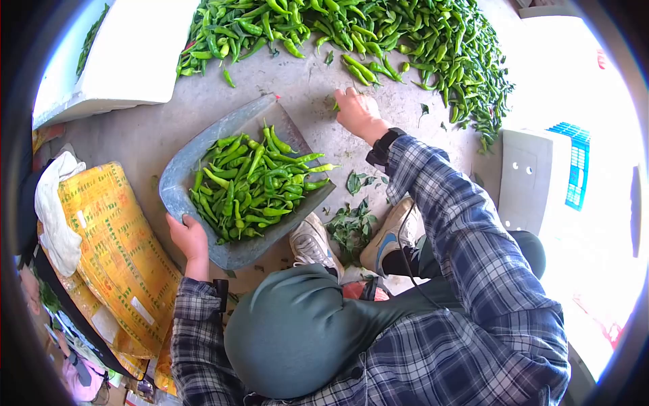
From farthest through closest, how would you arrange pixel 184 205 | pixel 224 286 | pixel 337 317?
pixel 184 205, pixel 224 286, pixel 337 317

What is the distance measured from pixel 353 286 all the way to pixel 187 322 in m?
0.50

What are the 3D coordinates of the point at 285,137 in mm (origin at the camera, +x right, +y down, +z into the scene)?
(-97, -169, 442)

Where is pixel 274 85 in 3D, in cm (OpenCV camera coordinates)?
(-12.2, -28.5, 39.6)

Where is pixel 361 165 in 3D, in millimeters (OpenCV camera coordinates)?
(81, -115, 504)

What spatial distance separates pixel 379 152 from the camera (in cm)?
35.0

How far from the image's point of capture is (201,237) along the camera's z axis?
34.2 cm

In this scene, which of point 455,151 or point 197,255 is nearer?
point 197,255

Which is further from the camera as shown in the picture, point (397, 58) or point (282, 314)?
point (397, 58)

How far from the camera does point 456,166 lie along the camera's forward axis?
57.5cm

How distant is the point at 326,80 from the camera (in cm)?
41.2

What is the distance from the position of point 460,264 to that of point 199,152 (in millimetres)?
510

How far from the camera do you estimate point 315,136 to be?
46.0 centimetres

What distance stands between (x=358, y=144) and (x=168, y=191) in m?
0.46

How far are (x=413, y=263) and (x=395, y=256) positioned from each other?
7.2 cm

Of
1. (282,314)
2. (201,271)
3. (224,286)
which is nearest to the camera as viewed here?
(282,314)

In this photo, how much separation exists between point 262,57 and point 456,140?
595 millimetres

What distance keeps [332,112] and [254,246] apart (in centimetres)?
36.0

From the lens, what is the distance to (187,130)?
389mm

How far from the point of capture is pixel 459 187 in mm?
241

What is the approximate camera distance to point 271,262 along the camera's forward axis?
21.92 inches

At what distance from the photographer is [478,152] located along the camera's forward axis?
569 millimetres

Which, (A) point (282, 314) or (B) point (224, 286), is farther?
(B) point (224, 286)
